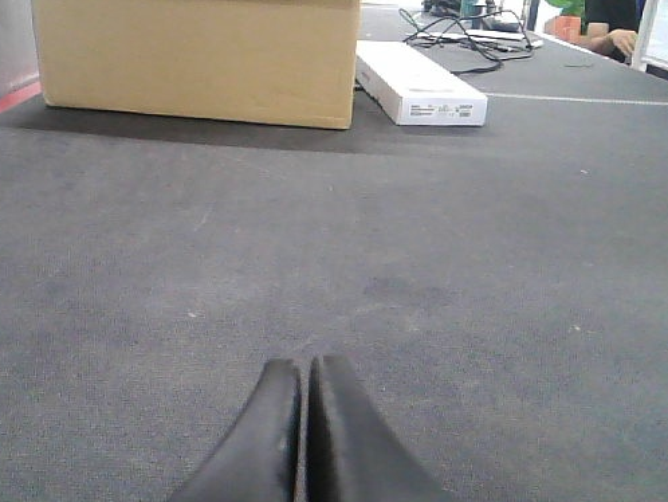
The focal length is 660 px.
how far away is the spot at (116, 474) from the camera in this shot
13.0 inches

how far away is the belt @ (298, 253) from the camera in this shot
22.9 inches

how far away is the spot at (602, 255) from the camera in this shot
24.5 inches

